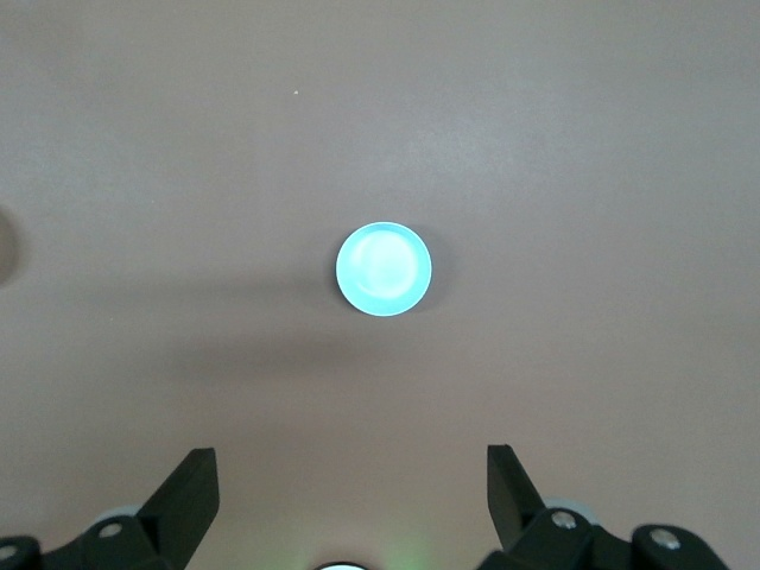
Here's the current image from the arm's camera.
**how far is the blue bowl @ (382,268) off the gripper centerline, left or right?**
right 15 millimetres

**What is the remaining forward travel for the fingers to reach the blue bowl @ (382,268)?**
about 442 millimetres

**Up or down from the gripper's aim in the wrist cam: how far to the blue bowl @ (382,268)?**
up 32 millimetres

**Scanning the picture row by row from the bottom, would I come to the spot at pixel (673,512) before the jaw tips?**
yes

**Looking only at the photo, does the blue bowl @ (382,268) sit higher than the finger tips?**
yes

